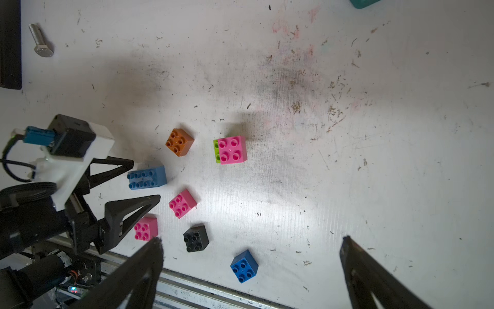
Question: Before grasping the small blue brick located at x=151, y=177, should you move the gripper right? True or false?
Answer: False.

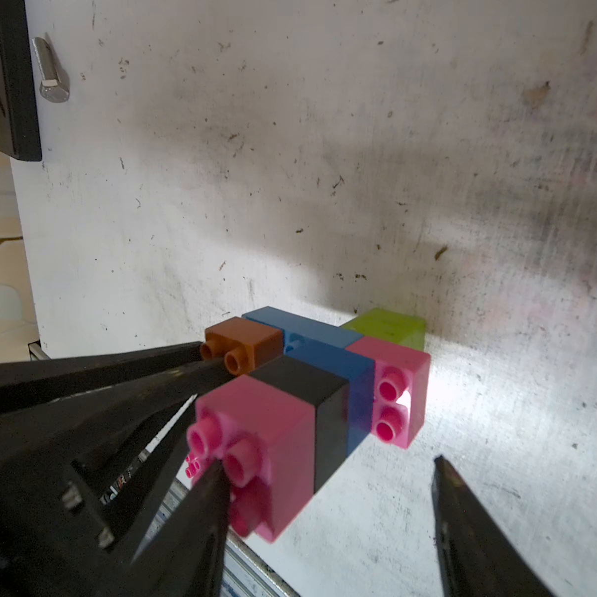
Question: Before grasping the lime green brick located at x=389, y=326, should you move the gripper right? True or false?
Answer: True.

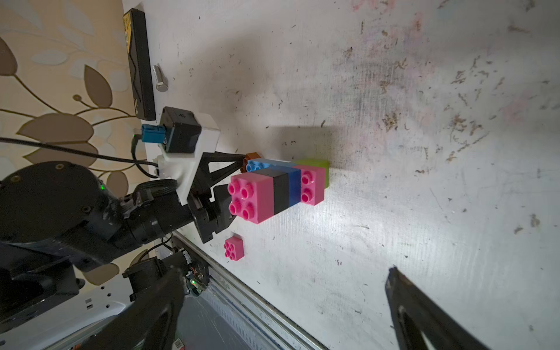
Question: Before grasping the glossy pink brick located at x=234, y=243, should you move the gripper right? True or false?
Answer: False.

